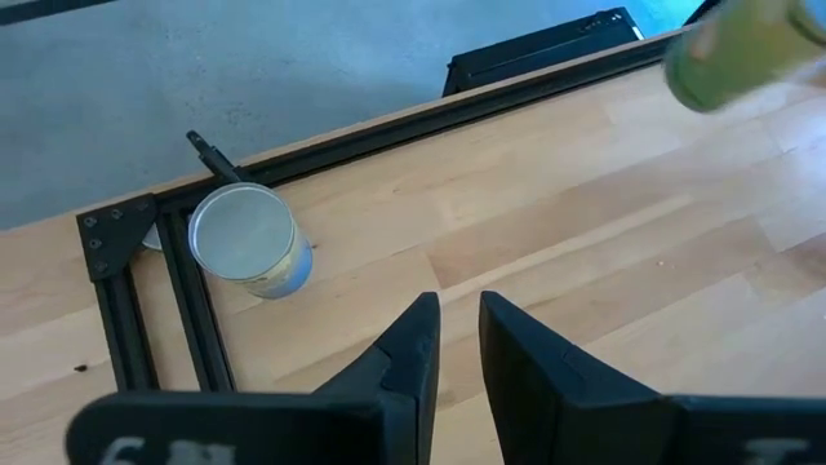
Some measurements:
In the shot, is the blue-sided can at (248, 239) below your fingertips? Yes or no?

No

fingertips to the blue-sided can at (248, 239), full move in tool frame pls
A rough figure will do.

Left: 12 cm, down: 4 cm, forward: 17 cm

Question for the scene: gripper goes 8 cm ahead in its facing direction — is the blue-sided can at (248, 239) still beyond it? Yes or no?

Yes

